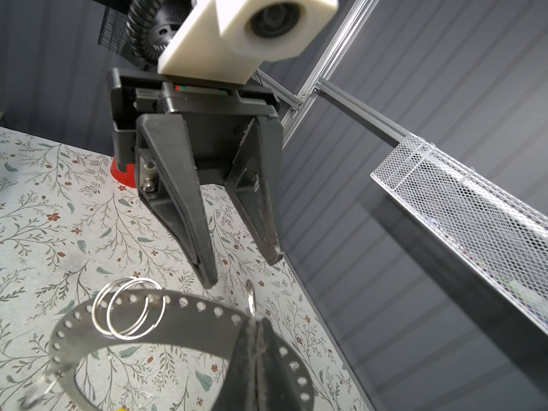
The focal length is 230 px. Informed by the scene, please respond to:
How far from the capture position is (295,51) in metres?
0.104

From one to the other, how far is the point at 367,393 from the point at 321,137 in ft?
2.180

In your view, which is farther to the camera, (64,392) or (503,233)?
(503,233)

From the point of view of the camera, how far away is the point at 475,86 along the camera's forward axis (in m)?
0.518

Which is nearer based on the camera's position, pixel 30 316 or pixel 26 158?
pixel 30 316

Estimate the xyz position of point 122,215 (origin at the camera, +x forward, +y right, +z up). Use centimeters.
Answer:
(48.6, -33.7, -2.1)

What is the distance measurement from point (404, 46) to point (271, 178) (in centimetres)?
72.1

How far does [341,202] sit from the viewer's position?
693 millimetres

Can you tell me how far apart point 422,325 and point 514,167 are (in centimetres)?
33.5

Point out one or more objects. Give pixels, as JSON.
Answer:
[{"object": "keyring", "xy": [172, 320]}]

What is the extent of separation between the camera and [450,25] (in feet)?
1.864

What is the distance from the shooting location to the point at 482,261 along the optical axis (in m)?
0.395

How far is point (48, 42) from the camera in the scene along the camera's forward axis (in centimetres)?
45.9

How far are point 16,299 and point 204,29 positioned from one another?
414mm

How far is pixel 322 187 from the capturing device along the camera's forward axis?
74.9cm

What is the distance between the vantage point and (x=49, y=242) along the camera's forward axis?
14.08 inches

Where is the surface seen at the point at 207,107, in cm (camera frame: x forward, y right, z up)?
(12.4, -3.7, 5.1)

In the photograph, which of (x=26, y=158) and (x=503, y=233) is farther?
(x=26, y=158)
